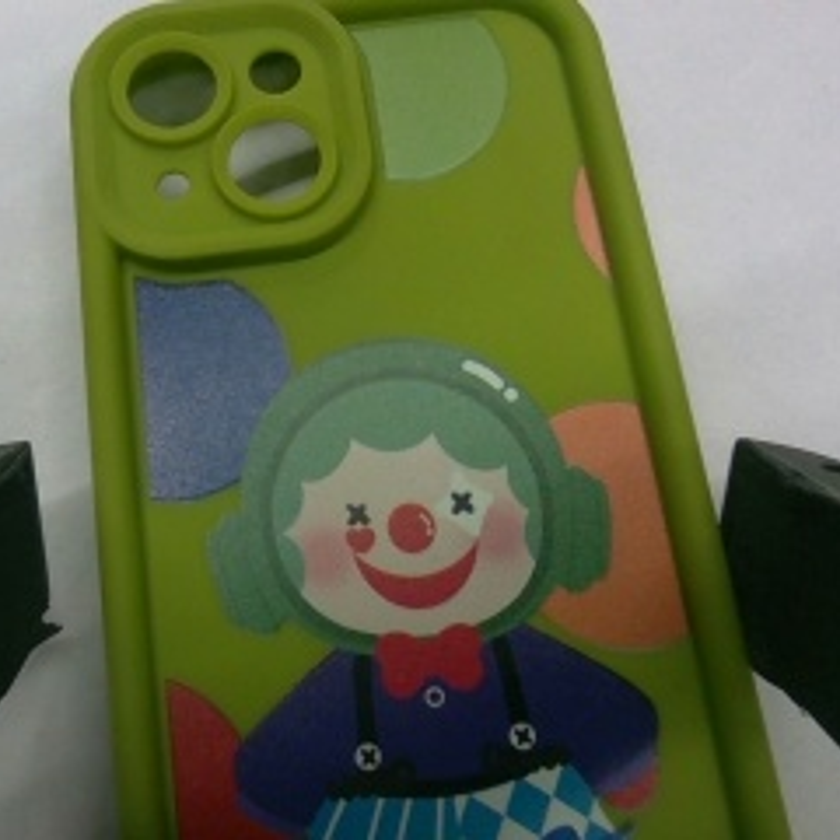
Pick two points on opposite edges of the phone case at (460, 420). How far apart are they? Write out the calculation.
Actual size ≈ 7.7 cm
Edges: (96, 447), (682, 405)
Apparent size = √((682 - 96)² + (447 - 405)²) = 588 px
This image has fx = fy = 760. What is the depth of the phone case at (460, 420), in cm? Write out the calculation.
Distance from the camera = focal length · actual size / apparent size = 760 · 7.7 / 588 = 10.0 cm
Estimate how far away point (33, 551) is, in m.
0.086
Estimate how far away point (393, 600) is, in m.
0.096
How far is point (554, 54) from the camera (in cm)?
11.2
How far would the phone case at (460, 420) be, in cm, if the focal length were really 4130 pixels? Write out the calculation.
Distance from the camera = focal length · actual size / apparent size = 4130 · 7.7 / 588 = 54.1 cm
